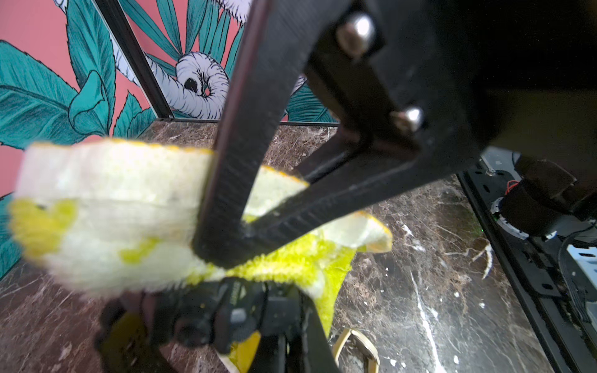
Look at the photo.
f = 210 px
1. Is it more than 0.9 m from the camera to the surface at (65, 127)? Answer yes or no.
No
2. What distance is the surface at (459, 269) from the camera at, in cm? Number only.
28.3
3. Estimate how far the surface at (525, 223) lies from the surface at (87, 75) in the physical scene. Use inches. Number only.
32.2
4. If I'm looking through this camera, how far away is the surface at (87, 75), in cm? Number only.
44.7
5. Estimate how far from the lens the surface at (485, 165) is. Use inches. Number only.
15.6
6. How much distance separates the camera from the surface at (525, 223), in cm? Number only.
28.4
